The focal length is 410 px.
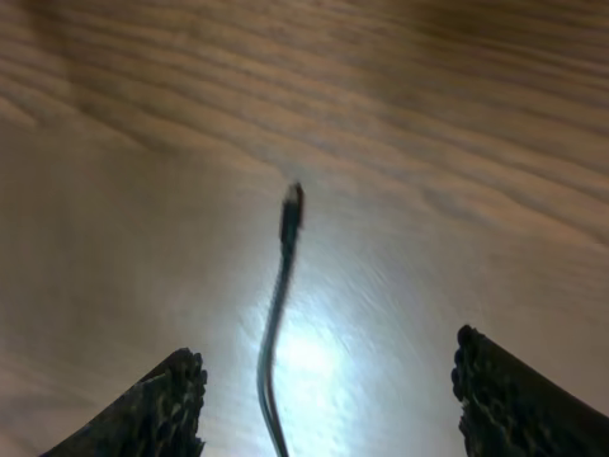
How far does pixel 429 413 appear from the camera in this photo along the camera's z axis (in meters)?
0.244

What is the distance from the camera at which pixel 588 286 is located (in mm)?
216

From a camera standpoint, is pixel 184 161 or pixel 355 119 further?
pixel 184 161

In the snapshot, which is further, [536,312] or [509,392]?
[536,312]

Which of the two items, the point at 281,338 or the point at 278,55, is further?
the point at 281,338

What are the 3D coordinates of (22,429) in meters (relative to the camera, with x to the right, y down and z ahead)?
(-0.206, 0.147, 0.303)

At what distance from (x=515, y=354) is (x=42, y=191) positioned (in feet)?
1.004

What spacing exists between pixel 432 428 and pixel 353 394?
0.051 metres

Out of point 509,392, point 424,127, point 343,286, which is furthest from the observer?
point 343,286

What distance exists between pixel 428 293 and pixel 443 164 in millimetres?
73

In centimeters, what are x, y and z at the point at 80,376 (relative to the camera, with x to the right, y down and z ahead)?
(-15.4, 10.2, 28.6)

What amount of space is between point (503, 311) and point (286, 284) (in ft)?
0.407

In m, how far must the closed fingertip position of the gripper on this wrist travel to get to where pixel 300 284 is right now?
0.151

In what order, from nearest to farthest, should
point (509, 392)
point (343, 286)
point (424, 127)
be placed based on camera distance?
1. point (509, 392)
2. point (424, 127)
3. point (343, 286)

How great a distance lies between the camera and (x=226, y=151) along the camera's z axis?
240 mm

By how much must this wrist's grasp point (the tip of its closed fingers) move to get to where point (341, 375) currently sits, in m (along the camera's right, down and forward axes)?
(0.021, 0.055, 0.156)

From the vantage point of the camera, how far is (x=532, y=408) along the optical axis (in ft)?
0.206

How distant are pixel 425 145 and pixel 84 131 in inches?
8.04

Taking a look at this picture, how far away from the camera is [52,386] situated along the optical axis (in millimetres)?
292

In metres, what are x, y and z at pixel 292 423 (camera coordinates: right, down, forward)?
(-0.008, 0.124, 0.262)

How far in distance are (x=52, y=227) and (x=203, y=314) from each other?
0.377ft

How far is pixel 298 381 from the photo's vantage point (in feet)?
0.842

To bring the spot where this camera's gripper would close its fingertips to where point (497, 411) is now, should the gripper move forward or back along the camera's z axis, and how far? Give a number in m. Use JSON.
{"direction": "back", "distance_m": 0.019}

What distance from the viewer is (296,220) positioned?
240 mm

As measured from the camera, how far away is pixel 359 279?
23.9cm

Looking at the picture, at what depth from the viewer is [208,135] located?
241 millimetres

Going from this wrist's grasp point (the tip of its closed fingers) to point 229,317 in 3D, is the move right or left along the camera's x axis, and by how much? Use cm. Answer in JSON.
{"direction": "left", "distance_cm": 4.9}
